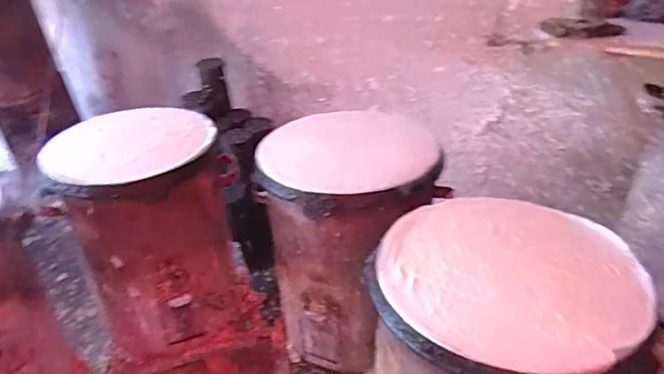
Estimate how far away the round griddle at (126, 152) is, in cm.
119.6
